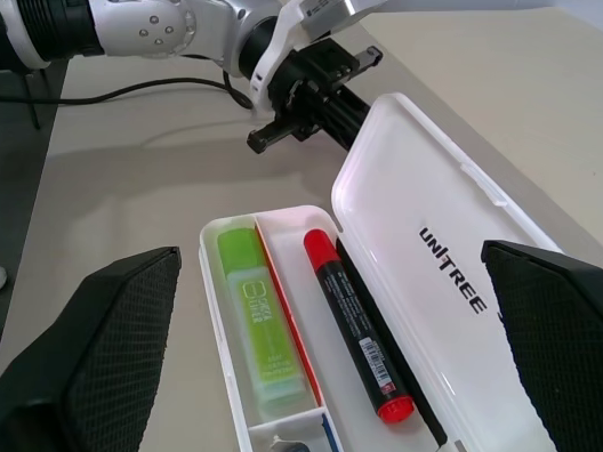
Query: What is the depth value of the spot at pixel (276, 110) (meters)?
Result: approx. 0.310 meters
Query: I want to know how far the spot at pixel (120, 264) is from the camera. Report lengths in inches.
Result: approx. 3.3 inches
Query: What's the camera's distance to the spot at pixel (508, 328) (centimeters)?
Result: approx. 9.3 centimeters
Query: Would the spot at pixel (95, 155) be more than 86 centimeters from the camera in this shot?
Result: nope
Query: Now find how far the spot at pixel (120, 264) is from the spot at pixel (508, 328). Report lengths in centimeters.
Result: approx. 7.9 centimeters
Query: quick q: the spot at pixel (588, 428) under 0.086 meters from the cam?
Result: yep
